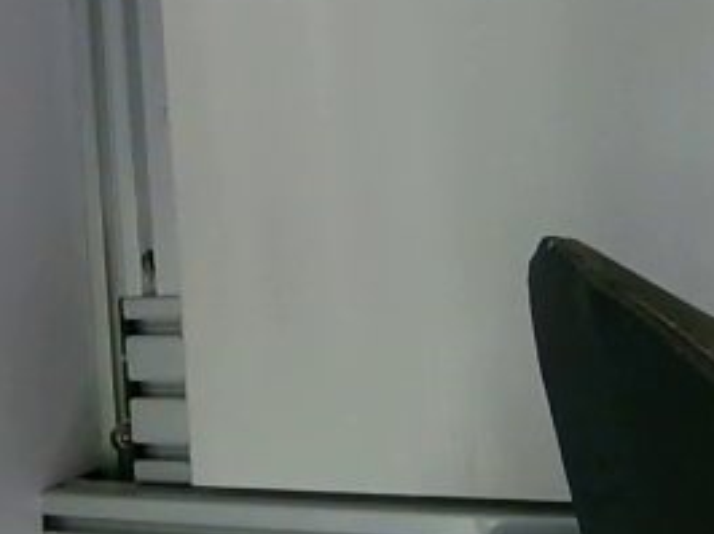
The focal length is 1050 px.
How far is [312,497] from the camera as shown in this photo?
0.47 metres

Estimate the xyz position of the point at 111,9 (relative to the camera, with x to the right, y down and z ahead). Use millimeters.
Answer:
(-124, -130, 513)

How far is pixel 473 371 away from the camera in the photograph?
437 millimetres

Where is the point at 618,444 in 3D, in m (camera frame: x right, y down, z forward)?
(0.028, 0.019, 0.123)

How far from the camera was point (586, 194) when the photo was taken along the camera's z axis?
0.42m

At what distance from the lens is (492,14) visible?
1.390 feet

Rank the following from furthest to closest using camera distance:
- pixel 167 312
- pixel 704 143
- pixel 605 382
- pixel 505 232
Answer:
pixel 167 312 → pixel 505 232 → pixel 704 143 → pixel 605 382

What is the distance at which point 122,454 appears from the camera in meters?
0.52

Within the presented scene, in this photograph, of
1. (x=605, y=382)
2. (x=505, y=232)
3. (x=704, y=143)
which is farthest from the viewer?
(x=505, y=232)

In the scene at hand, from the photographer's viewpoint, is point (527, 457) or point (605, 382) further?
point (527, 457)

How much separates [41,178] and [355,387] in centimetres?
19.4

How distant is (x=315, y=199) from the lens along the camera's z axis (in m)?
0.45

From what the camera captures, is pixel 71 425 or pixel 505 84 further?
pixel 71 425

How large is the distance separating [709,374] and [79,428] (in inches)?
18.49

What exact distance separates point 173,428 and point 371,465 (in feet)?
0.34

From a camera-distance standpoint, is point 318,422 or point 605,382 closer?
point 605,382

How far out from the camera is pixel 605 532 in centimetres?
13.0

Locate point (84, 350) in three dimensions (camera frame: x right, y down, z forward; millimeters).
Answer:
(-139, 43, 531)

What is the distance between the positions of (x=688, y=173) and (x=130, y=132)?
258 millimetres

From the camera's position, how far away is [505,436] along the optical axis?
1.425 ft

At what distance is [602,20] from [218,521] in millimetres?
270

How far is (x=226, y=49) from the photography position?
46.5cm

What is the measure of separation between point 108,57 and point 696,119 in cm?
28.0
